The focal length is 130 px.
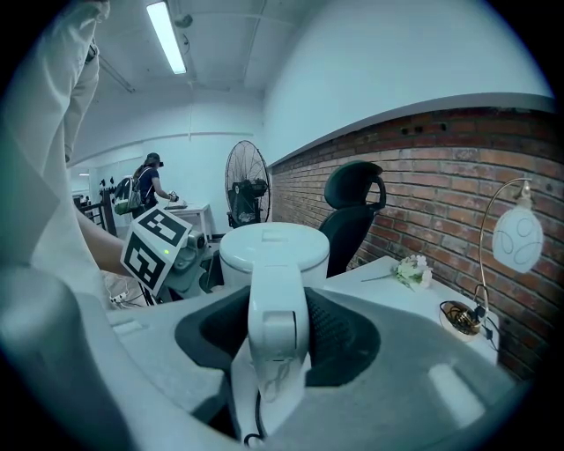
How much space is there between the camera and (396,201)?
21.63 inches

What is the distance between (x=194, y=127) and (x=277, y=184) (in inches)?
76.99

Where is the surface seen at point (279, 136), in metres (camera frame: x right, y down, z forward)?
(-0.007, -1.146, 1.587)

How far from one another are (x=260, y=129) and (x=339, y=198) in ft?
8.717

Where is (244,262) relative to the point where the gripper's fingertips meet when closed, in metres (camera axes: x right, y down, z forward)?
(-0.024, -0.019, 0.006)

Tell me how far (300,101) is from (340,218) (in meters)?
1.301

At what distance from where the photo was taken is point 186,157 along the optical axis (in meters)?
2.075

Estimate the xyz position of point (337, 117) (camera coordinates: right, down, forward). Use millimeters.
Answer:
(350, -652, 667)

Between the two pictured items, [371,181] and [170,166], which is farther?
[170,166]

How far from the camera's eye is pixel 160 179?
6.583 ft

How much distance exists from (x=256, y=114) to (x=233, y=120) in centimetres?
46.6

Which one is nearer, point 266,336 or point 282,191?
point 266,336

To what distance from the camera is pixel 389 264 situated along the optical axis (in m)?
0.498

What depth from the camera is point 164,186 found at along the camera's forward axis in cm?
206.3

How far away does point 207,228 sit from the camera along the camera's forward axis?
8.248 feet

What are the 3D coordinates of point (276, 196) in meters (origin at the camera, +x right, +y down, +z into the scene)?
(-0.073, -0.469, 2.357)

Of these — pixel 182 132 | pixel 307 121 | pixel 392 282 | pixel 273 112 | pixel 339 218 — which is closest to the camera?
pixel 339 218

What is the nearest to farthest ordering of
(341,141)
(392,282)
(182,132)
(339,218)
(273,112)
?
(339,218), (392,282), (341,141), (273,112), (182,132)

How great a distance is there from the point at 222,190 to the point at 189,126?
1.429m

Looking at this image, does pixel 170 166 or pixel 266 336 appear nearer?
pixel 266 336

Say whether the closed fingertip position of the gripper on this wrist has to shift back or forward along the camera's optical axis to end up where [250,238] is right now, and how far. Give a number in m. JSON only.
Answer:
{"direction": "forward", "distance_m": 0.032}

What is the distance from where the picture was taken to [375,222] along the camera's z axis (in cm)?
67.6

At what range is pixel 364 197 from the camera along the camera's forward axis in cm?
49.0

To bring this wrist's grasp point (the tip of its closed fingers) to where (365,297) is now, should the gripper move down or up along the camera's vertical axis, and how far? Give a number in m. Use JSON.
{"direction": "down", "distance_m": 0.178}

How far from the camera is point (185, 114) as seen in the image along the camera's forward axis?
1.803 meters

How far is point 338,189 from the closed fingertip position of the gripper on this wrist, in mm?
399

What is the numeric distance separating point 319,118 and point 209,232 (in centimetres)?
260.4
